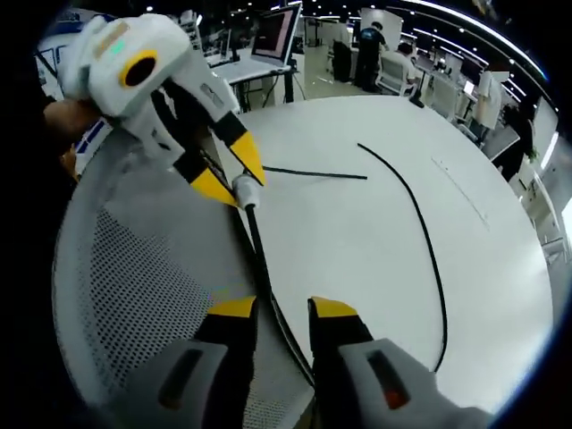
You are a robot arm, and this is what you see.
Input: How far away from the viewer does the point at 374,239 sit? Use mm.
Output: 294 mm
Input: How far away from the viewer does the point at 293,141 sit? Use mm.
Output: 448 mm
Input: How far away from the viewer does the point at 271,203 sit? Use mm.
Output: 339 mm
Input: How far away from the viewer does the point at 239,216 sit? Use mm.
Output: 326 mm
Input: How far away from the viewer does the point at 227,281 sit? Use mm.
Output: 257 mm
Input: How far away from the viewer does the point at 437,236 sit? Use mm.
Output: 290 mm
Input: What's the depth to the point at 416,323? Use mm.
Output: 206 mm
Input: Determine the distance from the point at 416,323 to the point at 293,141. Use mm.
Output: 469 mm
